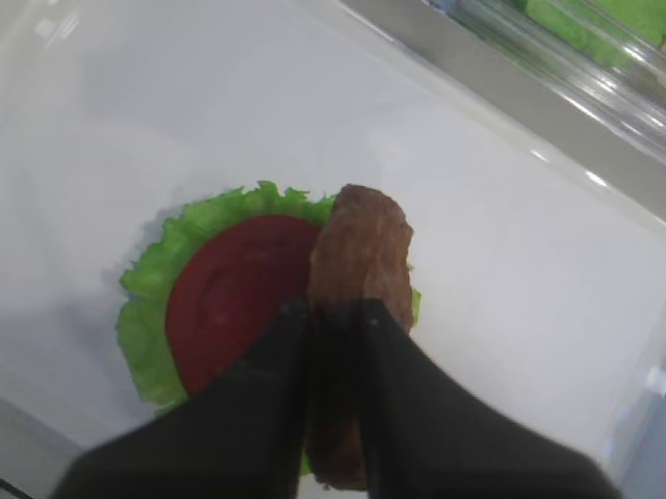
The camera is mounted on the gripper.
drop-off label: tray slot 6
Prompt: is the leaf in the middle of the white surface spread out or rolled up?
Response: spread out

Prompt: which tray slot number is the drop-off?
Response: the drop-off is tray slot 6.

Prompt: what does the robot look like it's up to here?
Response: it seems to be stacking burger or sandwich ingredients.

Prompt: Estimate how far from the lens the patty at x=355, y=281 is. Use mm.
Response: 117 millimeters

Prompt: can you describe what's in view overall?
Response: a frilly green lettuce leaf sits on a white surface with a round red slice on it, and a brown patty is at the dark, blurry gripper fingers. in the top right corner there's more green behind a shiny edge, probably in a container.

